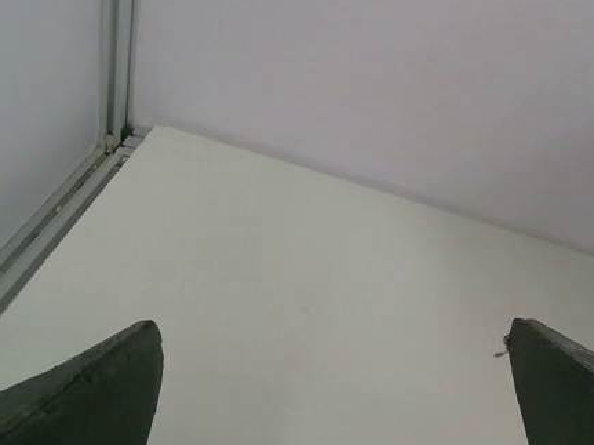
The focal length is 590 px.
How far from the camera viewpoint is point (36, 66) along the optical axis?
571 millimetres

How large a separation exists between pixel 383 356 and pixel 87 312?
26.3 cm

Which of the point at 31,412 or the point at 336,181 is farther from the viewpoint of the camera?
the point at 336,181

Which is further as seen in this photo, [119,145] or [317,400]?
[119,145]

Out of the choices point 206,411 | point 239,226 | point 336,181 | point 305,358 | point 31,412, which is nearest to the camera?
point 31,412

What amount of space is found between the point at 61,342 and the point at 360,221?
354 mm

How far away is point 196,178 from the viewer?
69.1cm

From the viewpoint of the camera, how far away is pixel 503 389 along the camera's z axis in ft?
1.763

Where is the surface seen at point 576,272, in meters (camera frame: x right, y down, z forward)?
(0.353, 0.062, 0.718)

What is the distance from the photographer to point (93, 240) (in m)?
0.576

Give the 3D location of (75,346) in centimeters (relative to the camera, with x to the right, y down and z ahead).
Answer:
(-17.6, 10.0, 47.9)

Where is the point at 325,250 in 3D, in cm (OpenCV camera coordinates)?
(3.2, 3.1, 64.3)

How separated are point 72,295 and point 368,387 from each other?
0.877ft

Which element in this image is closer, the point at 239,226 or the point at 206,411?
the point at 206,411

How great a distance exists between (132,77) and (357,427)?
0.496m

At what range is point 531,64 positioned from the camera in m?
0.642

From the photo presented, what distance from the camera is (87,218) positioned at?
0.600 meters

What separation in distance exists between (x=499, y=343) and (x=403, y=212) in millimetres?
212

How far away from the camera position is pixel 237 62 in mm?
702

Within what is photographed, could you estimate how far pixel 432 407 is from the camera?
19.83 inches

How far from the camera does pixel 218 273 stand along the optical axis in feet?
1.900

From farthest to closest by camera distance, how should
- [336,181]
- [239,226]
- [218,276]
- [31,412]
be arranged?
[336,181] > [239,226] > [218,276] > [31,412]

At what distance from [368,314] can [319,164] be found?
24.7cm
